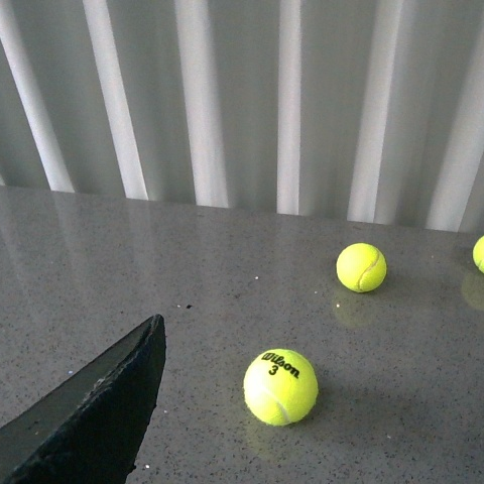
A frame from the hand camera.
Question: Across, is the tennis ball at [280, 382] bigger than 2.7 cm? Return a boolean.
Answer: true

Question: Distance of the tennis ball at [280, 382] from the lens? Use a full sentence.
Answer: Relative to the camera, the tennis ball at [280, 382] sits at a depth of 0.345 m.

